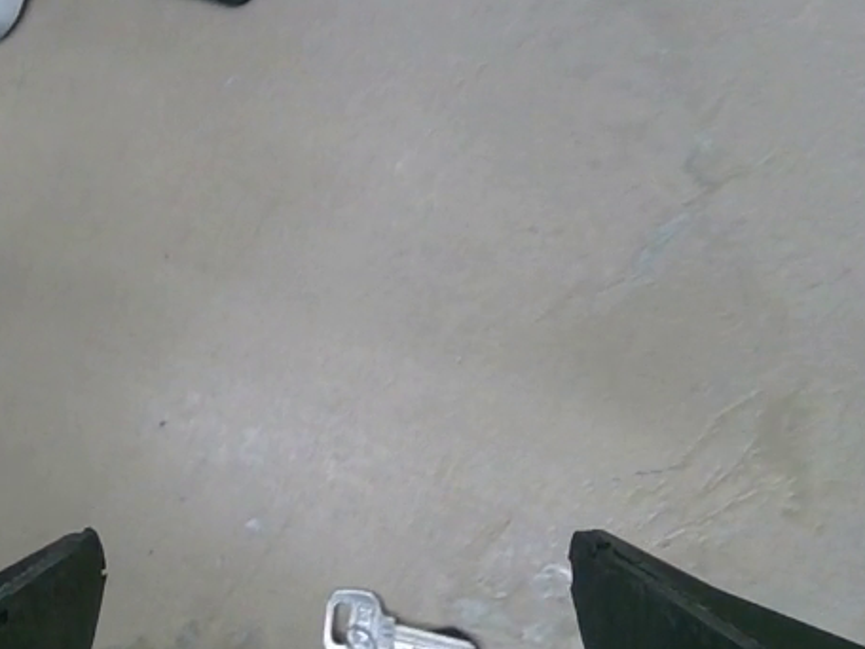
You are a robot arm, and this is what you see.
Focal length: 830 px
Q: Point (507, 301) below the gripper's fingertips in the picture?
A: No
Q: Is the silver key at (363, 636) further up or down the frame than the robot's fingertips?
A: Down
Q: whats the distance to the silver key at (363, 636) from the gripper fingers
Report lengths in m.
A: Roughly 0.147 meters
